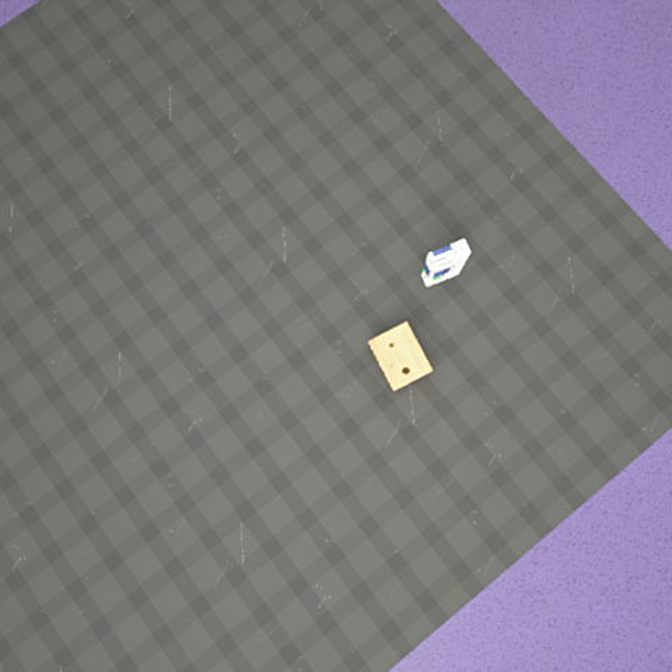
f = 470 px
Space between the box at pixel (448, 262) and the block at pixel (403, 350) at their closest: 51 mm
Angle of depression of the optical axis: 80°
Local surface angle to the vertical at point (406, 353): 90°
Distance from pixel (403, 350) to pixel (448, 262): 108 mm
